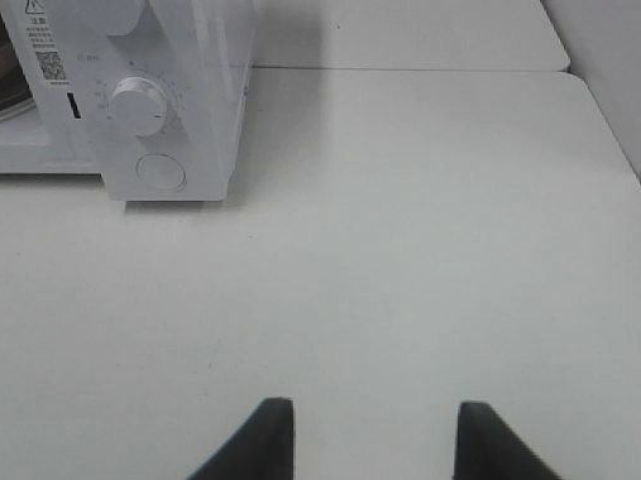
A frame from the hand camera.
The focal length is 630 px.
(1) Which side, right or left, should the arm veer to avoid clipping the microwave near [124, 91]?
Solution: Right.
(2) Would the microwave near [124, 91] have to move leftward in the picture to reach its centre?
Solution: No.
